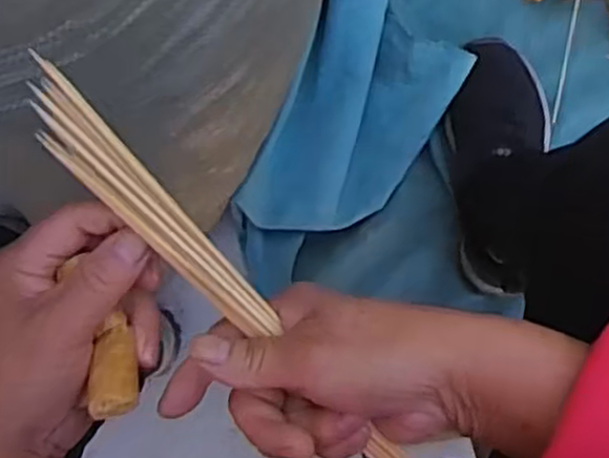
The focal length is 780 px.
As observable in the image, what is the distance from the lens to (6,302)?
0.33 m

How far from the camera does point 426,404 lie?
13.12 inches

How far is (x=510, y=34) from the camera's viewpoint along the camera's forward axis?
0.78 meters

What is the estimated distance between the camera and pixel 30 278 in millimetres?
337

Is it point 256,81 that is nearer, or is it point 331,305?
point 331,305

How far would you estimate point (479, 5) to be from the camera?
2.571ft

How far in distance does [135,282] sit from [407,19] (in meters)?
0.52

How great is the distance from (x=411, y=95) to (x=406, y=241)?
14.4 cm

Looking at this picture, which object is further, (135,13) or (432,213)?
(432,213)

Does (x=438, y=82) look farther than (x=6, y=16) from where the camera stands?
Yes

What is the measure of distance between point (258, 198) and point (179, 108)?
0.22 m

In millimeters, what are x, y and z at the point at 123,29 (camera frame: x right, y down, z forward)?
(-106, -117, 452)

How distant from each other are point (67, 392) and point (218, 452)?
519 mm

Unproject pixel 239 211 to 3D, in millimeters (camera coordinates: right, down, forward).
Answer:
(-64, -17, 774)

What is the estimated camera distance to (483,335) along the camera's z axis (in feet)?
1.08

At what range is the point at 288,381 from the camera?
1.091 ft

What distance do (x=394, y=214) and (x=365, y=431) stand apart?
434mm

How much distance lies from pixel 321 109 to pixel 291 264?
0.512ft

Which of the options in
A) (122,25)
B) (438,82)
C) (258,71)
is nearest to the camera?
(122,25)

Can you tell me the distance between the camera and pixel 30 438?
0.34 m

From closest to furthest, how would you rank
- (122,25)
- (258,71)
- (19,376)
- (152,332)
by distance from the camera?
(19,376) < (152,332) < (122,25) < (258,71)

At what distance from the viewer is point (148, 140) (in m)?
0.56

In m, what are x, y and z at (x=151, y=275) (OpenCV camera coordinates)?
(-0.070, 0.021, 0.352)
